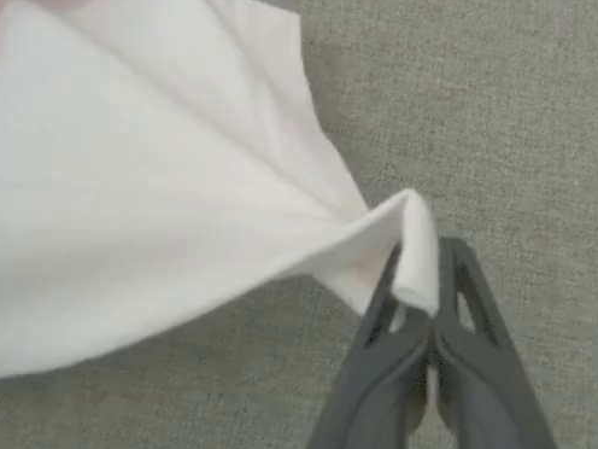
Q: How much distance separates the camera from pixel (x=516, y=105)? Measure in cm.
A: 17.4cm
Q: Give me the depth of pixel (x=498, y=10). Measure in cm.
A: 18.9cm
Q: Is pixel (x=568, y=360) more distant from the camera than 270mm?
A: No
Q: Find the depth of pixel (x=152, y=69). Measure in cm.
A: 15.8cm
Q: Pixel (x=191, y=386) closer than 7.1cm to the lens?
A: No
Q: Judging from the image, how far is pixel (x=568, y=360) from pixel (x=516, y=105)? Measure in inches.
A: 3.1in
